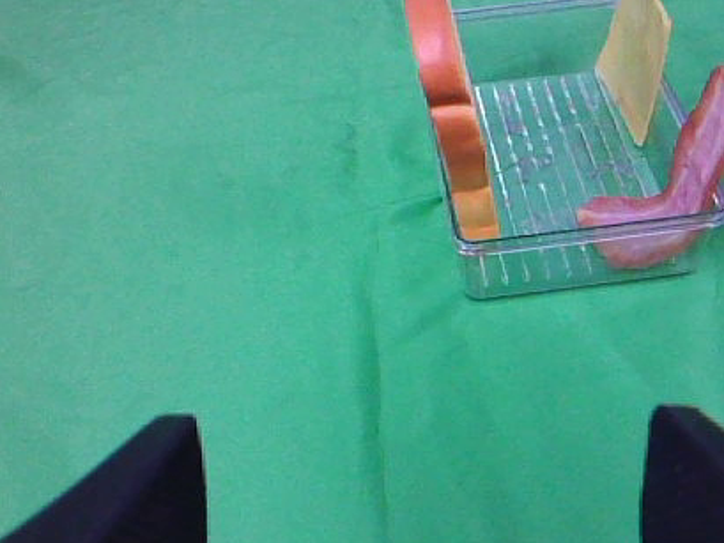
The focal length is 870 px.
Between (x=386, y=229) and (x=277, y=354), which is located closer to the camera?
(x=277, y=354)

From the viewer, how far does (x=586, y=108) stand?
52.8 cm

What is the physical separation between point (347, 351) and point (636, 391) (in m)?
0.14

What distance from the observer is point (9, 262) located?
49.0cm

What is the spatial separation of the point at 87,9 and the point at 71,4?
0.02 m

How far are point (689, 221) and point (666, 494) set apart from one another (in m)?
0.33

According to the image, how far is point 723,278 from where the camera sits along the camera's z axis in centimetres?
43.8

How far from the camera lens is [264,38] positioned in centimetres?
60.2

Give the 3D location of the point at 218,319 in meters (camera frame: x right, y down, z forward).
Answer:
(-0.073, 0.024, 0.452)

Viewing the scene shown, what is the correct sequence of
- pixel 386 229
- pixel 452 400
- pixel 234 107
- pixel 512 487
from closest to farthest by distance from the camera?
pixel 512 487 < pixel 452 400 < pixel 386 229 < pixel 234 107

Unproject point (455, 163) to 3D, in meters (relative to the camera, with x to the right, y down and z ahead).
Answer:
(0.045, -0.051, 0.412)

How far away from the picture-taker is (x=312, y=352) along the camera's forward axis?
0.43 meters

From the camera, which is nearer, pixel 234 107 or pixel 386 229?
pixel 386 229

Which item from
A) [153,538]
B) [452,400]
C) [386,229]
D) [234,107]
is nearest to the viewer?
[153,538]

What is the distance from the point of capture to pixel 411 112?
53.9cm

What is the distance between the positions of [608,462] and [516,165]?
0.19m

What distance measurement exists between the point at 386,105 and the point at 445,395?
0.701ft

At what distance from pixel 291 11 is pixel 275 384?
1.011 feet

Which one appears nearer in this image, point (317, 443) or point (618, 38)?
point (317, 443)

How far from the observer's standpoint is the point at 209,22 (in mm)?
619

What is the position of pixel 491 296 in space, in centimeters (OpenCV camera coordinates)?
(6.6, 1.3, 44.2)

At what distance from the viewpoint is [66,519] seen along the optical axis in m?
0.09

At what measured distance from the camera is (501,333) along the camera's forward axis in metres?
0.43
